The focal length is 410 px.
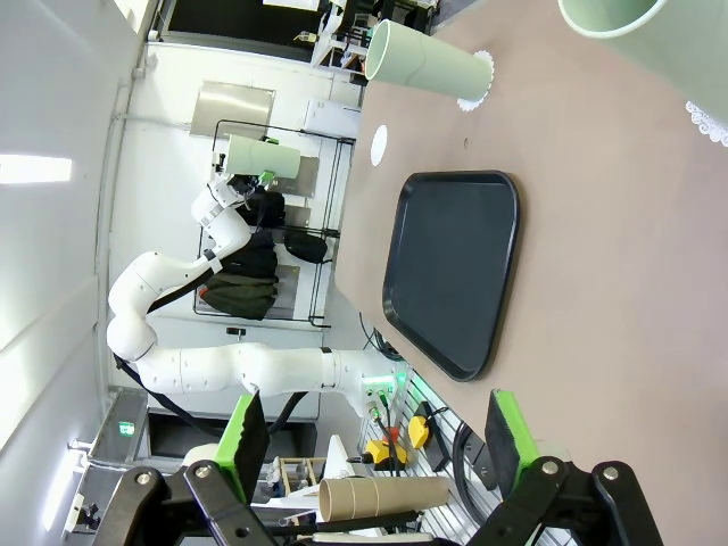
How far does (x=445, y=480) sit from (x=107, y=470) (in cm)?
389.5

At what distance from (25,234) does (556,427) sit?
319.5cm

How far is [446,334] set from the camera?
1.855 feet

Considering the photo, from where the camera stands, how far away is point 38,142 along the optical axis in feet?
6.890

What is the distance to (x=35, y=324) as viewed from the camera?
2426mm

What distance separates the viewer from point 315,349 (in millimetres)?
1004

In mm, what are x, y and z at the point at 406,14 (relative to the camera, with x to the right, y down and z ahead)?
(318, -2146, 2708)

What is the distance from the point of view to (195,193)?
3.980 meters

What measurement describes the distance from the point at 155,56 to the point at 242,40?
0.976 meters

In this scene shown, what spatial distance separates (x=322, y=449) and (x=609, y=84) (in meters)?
4.390

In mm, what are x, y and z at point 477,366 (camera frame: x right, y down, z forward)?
(135, 93, 483)

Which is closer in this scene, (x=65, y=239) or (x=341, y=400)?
(x=65, y=239)

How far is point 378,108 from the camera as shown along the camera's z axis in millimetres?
938

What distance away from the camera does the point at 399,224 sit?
2.418 ft

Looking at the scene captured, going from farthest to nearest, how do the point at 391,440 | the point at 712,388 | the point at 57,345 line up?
the point at 57,345 → the point at 391,440 → the point at 712,388

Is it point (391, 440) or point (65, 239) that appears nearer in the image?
point (391, 440)

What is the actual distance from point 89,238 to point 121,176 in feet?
2.541

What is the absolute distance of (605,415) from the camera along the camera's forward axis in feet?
0.979

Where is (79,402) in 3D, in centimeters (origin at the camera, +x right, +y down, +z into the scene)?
(-292.2, 114.0, 339.5)

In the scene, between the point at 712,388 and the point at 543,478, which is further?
the point at 712,388

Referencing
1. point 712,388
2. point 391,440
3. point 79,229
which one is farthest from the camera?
point 79,229

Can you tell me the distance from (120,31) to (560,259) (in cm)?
426.3

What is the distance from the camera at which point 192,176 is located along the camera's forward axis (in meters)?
3.931
